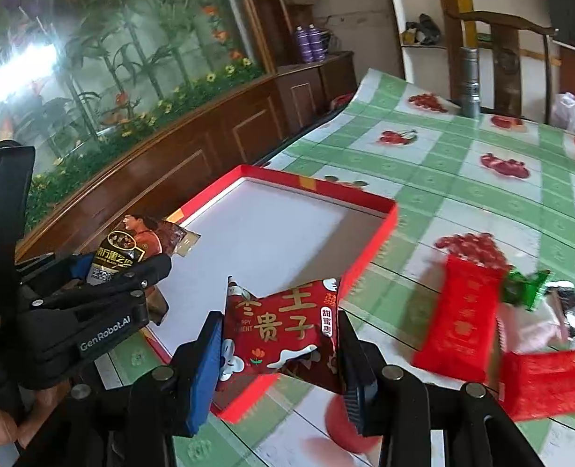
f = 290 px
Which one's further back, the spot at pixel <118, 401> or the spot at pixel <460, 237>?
The spot at pixel <460, 237>.
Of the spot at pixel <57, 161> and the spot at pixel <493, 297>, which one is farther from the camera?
The spot at pixel <57, 161>.
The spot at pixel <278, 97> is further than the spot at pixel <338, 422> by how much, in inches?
About 47.4 in.
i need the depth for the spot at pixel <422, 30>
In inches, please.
About 42.0 in.
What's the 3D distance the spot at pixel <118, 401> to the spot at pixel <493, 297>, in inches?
About 10.3 in.
